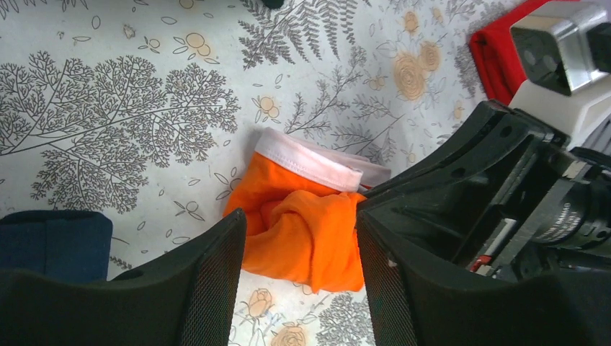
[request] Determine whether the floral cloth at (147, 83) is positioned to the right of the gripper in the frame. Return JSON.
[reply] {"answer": false}
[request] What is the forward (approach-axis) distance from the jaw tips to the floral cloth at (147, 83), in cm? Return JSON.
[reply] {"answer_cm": 7.6}
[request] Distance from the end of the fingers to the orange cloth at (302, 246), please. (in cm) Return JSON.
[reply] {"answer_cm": 2.9}
